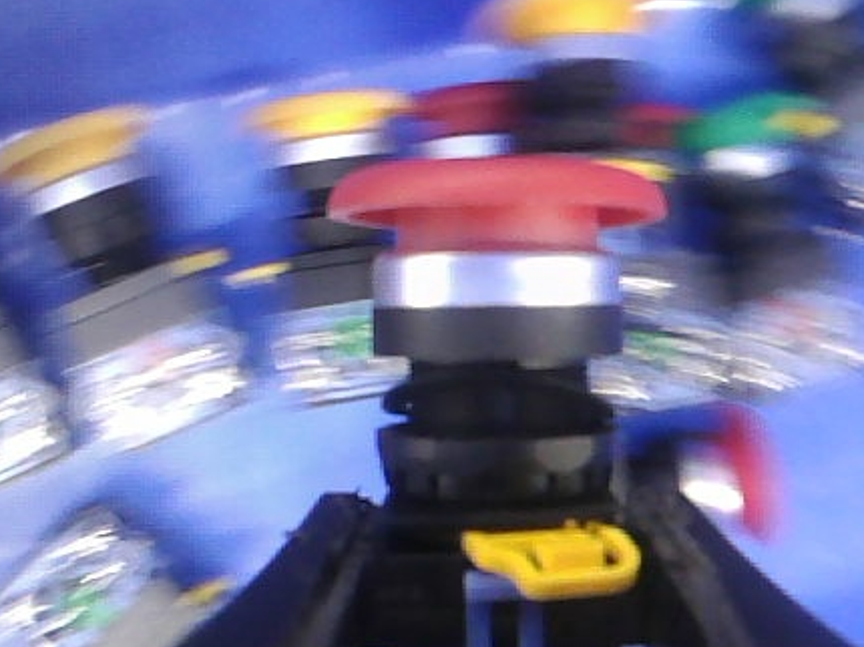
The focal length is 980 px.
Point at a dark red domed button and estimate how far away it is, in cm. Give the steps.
Position in the image: (505, 203)
Edges: (330, 205), (663, 201)
Apparent size = √((663 - 330)² + (205 - 201)²) = 333 px
Physical size ≈ 3.8 cm
Distance from the camera = focal length × physical size / apparent size = 980 × 3.8 / 333 = 11.2 cm
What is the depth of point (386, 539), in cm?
11.0
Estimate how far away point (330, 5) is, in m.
0.270
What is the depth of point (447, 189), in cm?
10.5
